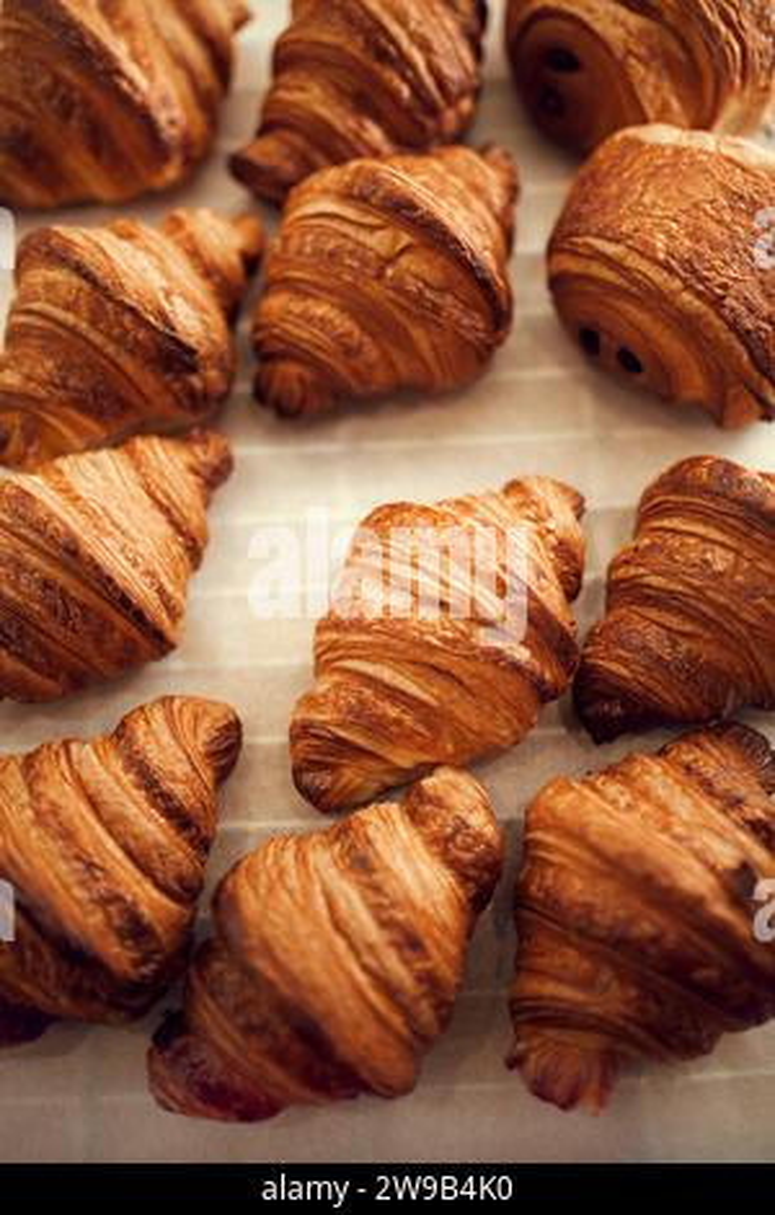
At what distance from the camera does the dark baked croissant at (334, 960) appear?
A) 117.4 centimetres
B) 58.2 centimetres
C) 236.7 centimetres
B
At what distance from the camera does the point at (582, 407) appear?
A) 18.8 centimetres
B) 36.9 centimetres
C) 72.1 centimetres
C
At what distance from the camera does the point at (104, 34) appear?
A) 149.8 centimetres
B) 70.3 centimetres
B
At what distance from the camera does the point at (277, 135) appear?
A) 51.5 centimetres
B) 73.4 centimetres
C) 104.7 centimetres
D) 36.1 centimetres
B
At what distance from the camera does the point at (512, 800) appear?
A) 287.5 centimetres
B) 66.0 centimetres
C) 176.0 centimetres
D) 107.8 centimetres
B
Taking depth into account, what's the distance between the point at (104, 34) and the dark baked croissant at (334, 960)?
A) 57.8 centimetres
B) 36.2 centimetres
B
